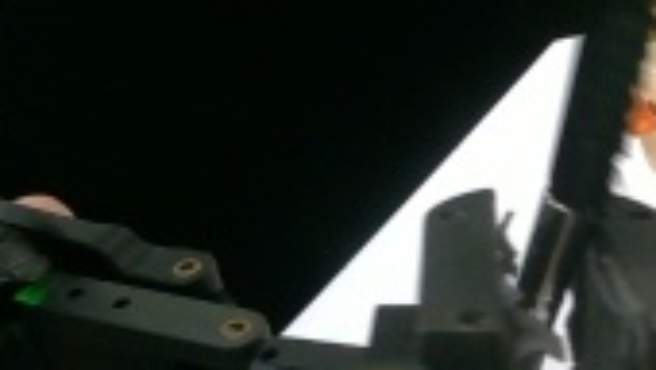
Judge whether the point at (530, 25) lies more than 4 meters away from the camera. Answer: no
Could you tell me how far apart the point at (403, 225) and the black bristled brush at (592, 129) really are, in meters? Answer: 0.49 meters
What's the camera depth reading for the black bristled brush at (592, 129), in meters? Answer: 0.08 meters
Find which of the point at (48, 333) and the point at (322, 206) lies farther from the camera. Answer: the point at (322, 206)
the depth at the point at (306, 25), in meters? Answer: 1.31 meters
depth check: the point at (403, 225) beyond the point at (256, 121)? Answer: no
